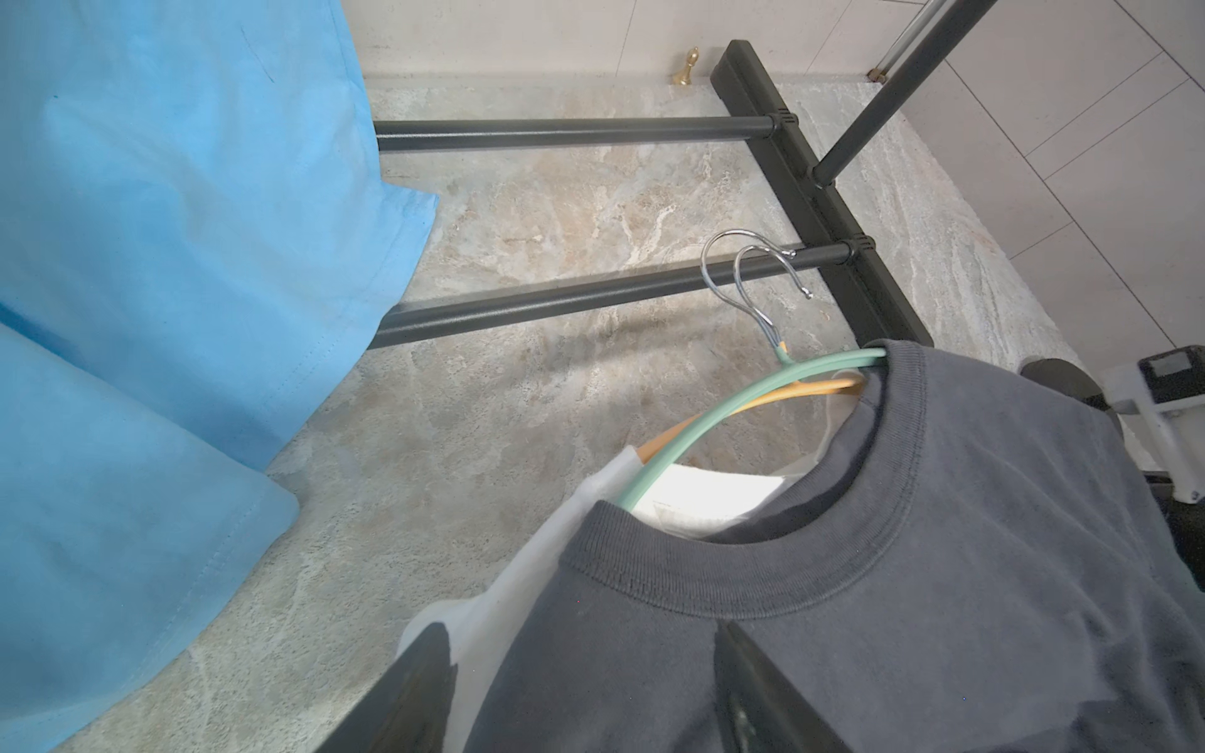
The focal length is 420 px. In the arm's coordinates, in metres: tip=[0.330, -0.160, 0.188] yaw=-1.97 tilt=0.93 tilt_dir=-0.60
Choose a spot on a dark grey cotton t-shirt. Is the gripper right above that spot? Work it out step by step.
Dark grey cotton t-shirt: pixel (960, 584)
Where the gripper would land: (552, 625)
Offset right in the image ≈ 0.176 m
Offset up in the image ≈ 0.012 m
Image right, in the arm's axes = (cos(yaw), sin(yaw)) = (cos(-1.97), sin(-1.97)) = (-0.389, -0.921)
Image up, in the arm's axes = (-sin(yaw), cos(yaw)) = (0.921, -0.389)
Move = offset right × image right + offset up × image up = 0.176 × (-0.389, -0.921) + 0.012 × (0.921, -0.389) = (-0.057, -0.167) m
Goal = tip + move = (0.330, -0.160) + (-0.057, -0.167) = (0.273, -0.327) m
Distance to move = √((-0.057)² + (-0.167)²) = 0.176 m
Lined up (within 0.02 m)? 0.176 ≥ 0.02, so no
